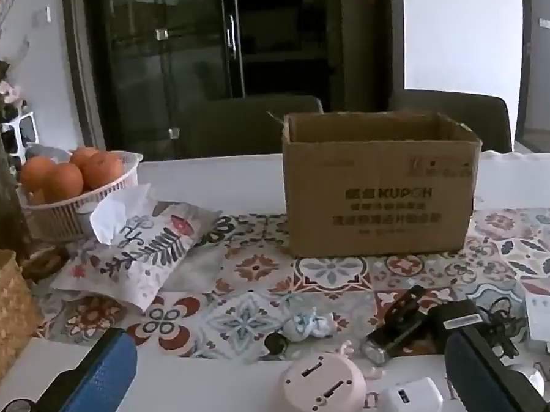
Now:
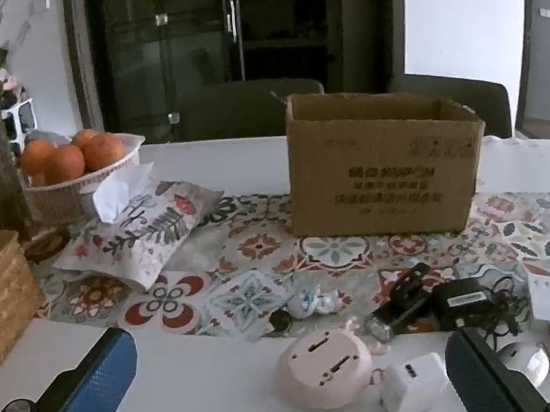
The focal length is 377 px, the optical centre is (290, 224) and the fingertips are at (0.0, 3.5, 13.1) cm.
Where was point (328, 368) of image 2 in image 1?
[321, 393]
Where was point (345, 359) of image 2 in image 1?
[339, 384]
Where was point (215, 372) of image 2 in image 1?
[212, 392]
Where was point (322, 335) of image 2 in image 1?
[316, 360]
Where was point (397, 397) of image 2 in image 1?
out of view
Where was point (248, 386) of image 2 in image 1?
[244, 407]
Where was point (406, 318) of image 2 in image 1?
[402, 341]
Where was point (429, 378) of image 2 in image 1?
[423, 403]
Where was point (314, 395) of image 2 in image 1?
out of view
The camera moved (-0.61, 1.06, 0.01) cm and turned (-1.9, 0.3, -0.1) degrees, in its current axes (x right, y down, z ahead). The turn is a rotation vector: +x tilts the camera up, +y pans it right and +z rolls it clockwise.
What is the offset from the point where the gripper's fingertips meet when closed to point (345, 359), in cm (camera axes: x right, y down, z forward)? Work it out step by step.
Same point in image 1: (339, 384)
Lens distortion: too large to triangulate
Estimated depth ≈ 26.8 cm
Right of the camera ≈ 4.1 cm
Down from the camera ≈ 10.1 cm
Offset = (right, down, depth) - fingertips = (4.1, 10.1, 26.8) - (0.0, 3.5, 13.1) = (4.1, 6.6, 13.7) cm
Between the fingers? no
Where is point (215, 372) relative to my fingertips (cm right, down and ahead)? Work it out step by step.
Same point in image 1: (212, 392)
Lens distortion: too large to triangulate
Estimated depth ≈ 30.5 cm
Right of the camera ≈ -6.5 cm
Down from the camera ≈ 12.9 cm
Offset = (right, down, depth) - fingertips = (-6.5, 12.9, 30.5) - (0.0, 3.5, 13.1) = (-6.5, 9.4, 17.4) cm
Between the fingers? no
